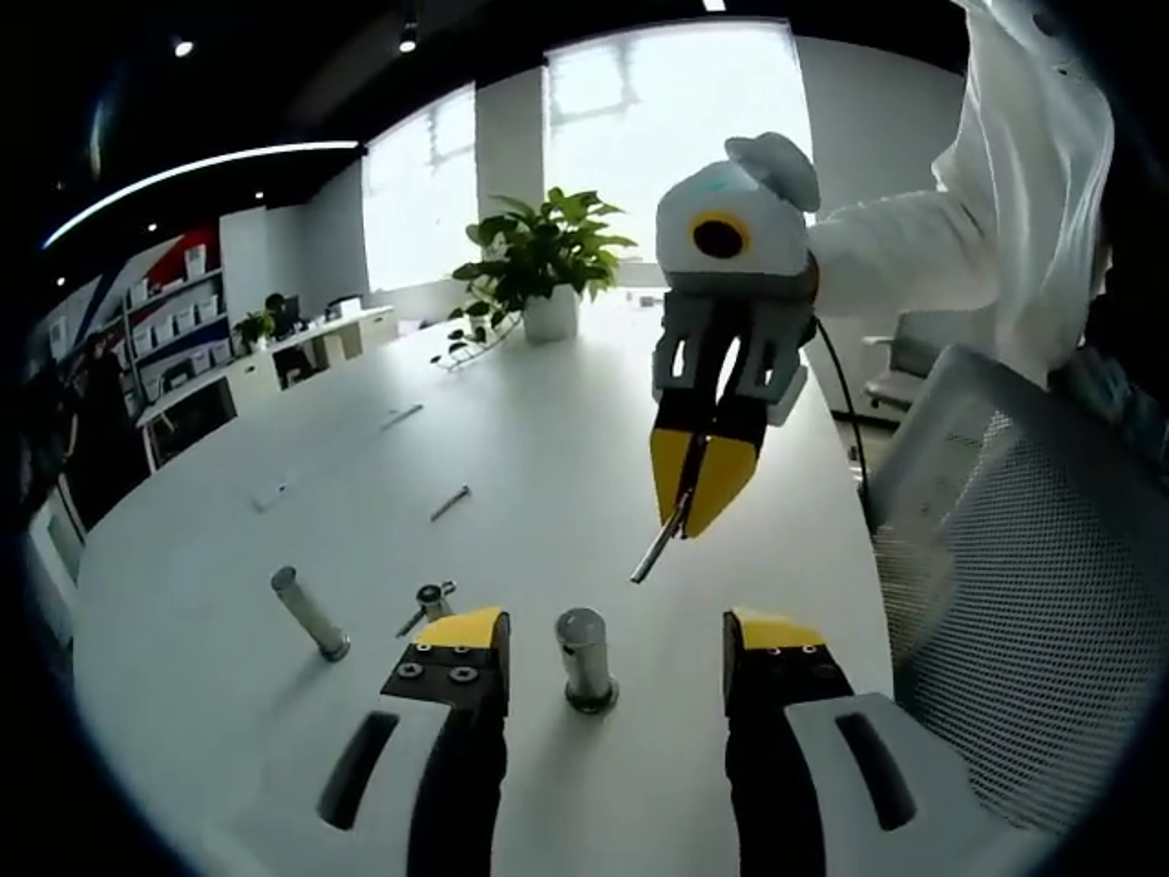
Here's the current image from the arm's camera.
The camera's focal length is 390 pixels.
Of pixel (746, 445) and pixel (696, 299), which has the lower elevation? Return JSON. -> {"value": "pixel (746, 445)"}
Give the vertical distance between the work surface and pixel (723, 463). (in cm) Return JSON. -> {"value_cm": 10.5}
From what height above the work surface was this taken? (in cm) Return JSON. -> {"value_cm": 19.0}
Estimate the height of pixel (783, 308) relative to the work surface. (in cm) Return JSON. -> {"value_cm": 16.6}
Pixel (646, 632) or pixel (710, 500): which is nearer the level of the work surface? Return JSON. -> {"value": "pixel (646, 632)"}
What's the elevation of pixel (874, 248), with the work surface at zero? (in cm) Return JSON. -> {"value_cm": 20.9}
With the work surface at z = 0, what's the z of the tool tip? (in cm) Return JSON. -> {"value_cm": 8.3}
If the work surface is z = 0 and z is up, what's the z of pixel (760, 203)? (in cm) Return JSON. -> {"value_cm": 21.5}
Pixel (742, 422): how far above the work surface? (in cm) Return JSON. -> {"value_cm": 11.9}
